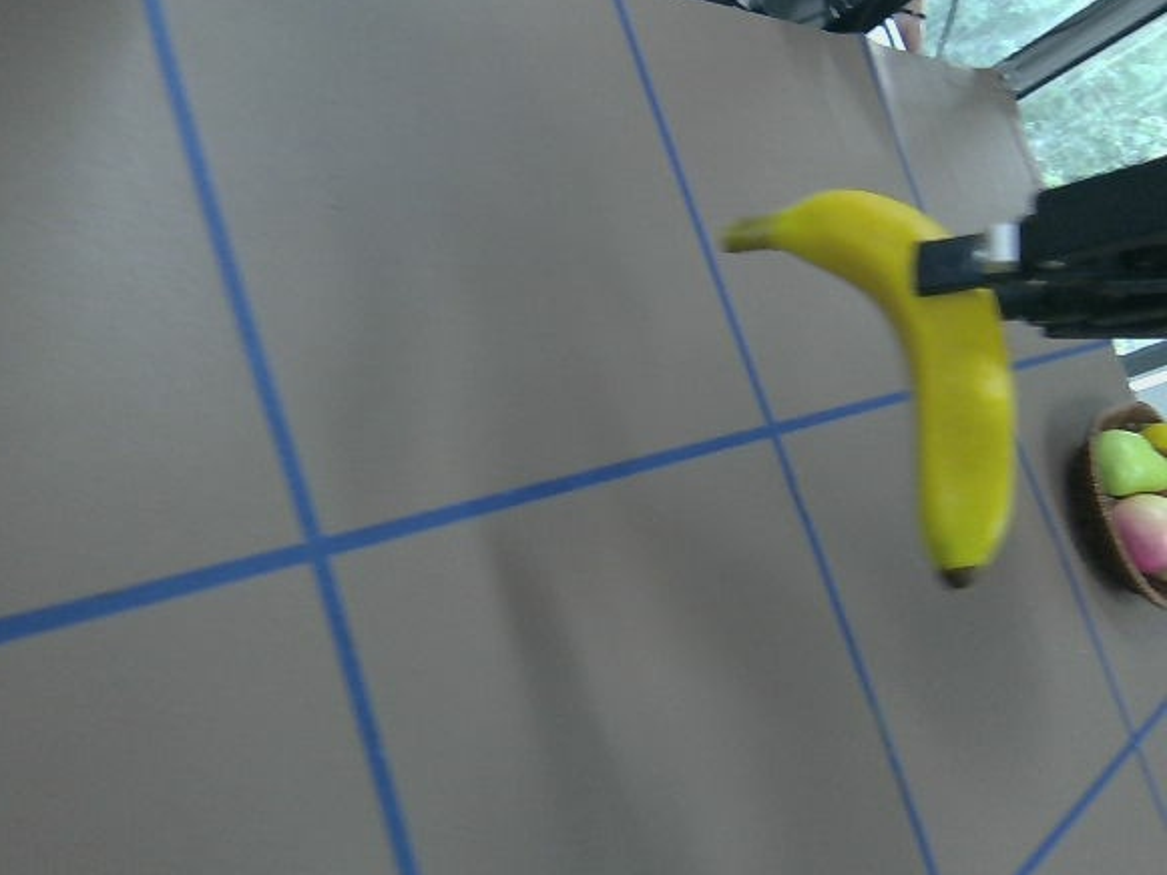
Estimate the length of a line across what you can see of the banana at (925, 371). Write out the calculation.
Actual size: about 16.3 cm
Edge pixels: (810, 199), (1012, 501)
Size in pixels = sqrt((1012 - 810)^2 + (501 - 199)^2) = 363 px
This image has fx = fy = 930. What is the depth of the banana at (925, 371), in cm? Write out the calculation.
Distance from the camera = focal length * actual size / size in pixels = 930 * 16.3 / 363 = 41.8 cm
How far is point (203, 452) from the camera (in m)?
0.433
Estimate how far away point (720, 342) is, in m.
0.701
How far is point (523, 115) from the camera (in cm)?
64.2
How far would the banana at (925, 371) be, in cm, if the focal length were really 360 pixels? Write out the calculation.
Distance from the camera = focal length * actual size / size in pixels = 360 * 16.3 / 363 = 16.2 cm
